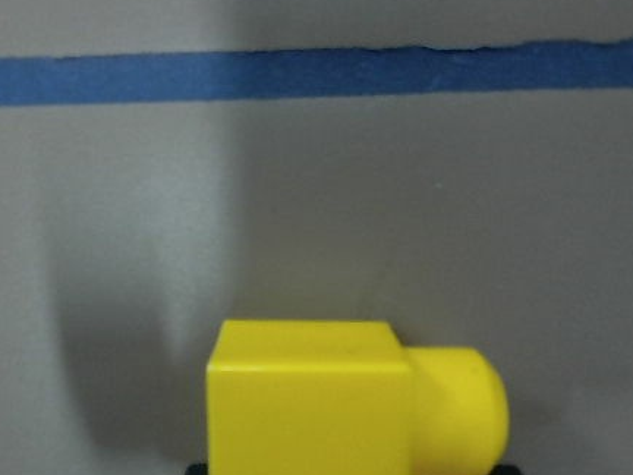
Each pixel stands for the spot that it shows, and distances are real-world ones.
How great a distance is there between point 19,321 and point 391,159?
90mm

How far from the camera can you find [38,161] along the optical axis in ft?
0.480

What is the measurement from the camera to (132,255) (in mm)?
150

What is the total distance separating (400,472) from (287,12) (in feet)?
0.310

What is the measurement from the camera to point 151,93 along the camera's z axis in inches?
5.69

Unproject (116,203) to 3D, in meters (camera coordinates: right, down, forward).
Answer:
(-0.044, -0.008, 0.148)

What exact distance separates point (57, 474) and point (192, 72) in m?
0.097

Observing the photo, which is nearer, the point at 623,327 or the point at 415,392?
the point at 415,392

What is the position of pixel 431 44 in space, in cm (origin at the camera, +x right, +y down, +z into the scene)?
(2.4, -4.1, 14.5)

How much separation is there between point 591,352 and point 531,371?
0.047 ft

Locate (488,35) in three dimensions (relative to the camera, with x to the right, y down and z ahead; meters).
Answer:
(0.036, -0.042, 0.144)

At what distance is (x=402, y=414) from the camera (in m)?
0.122

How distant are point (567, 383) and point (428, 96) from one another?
73 mm

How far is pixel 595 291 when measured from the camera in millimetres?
153

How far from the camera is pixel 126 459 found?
157 mm

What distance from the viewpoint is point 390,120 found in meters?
0.147

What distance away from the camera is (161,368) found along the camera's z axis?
15.4 cm

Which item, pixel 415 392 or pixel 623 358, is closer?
pixel 415 392

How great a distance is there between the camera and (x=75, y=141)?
14.6cm

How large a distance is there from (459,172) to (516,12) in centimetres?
3.5
